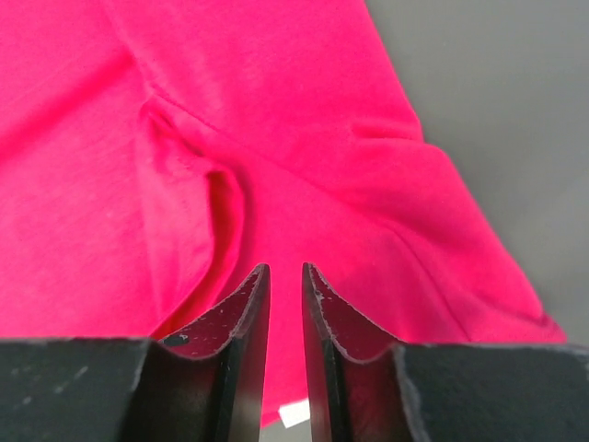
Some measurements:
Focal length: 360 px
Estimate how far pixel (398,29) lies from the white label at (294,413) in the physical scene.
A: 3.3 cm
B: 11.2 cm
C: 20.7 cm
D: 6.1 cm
C
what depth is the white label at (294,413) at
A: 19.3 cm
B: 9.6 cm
A
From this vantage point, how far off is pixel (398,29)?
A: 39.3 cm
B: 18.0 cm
B
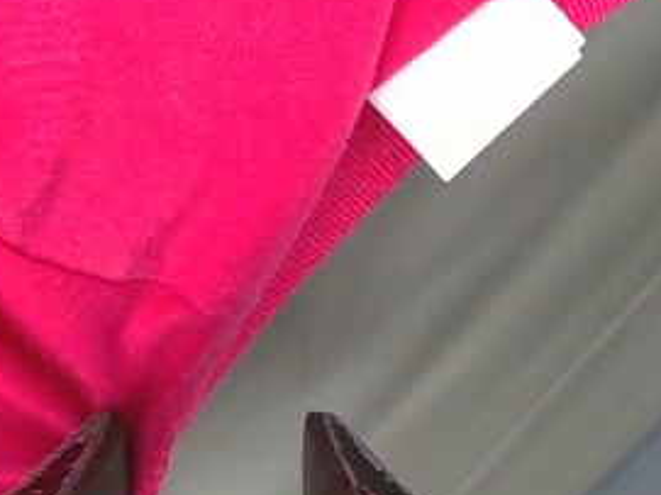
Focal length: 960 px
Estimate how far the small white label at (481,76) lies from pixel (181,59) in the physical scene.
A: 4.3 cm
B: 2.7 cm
A
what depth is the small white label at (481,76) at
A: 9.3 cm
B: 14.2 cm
B
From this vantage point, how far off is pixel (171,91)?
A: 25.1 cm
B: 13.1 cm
B
